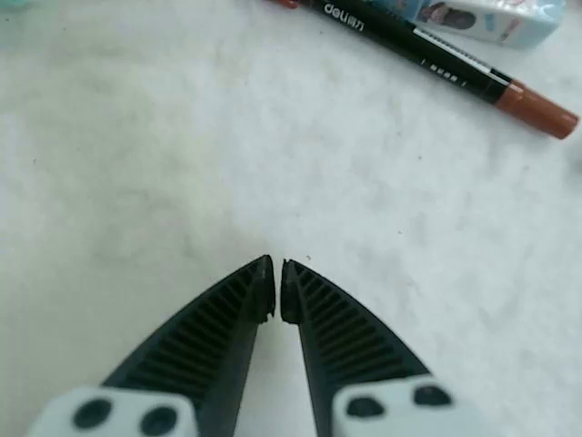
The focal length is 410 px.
| estimated depth of pixel x=269, y=136 (inches) | 6.6 |
| the black pen at pixel x=427, y=56 / pixel x=520, y=218 distance (inches) | 2.9 |
| pixel x=541, y=182 ↔ pixel x=246, y=286 distance (inches) | 4.9 |
| pixel x=200, y=338 or the black pen at pixel x=427, y=56 farther away | black pen at pixel x=427, y=56 |
